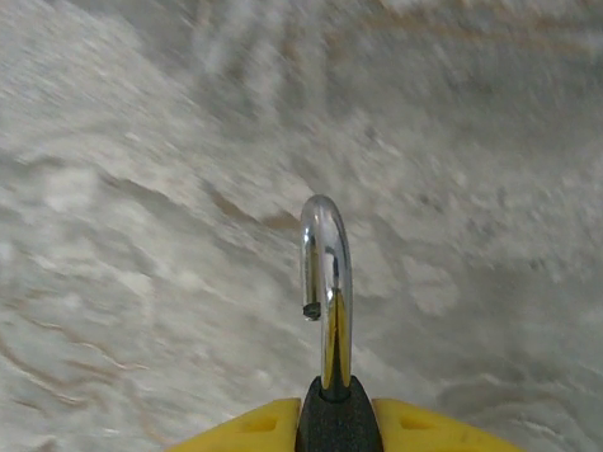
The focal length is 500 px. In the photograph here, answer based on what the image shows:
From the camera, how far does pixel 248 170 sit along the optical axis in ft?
0.48

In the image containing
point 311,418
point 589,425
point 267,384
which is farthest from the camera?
point 267,384

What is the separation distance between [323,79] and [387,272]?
0.06m

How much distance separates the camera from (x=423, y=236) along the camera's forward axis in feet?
0.41

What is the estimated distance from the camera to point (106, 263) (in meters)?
0.17

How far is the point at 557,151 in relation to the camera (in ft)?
0.37

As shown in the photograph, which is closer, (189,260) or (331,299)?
(331,299)

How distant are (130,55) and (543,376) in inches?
6.07

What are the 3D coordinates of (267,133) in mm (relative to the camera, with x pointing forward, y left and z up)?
(144, 10, 26)

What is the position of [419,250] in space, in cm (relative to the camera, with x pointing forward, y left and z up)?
(12.4, -3.0, -0.6)

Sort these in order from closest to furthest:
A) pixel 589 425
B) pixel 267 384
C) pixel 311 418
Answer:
pixel 311 418
pixel 589 425
pixel 267 384

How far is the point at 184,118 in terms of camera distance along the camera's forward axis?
0.16 meters

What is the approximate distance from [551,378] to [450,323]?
2.6 cm

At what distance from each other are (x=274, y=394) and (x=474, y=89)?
0.318 ft

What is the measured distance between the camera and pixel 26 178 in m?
0.18

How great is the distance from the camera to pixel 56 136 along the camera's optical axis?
0.18 meters

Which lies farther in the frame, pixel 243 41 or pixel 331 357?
pixel 243 41

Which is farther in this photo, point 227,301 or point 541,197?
point 227,301

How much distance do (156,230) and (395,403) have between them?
99mm

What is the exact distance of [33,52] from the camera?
0.18 m

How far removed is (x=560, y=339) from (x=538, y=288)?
13 millimetres

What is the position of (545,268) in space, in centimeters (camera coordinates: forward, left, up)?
(11.2, -5.7, -1.0)

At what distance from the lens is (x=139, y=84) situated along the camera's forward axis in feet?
0.54
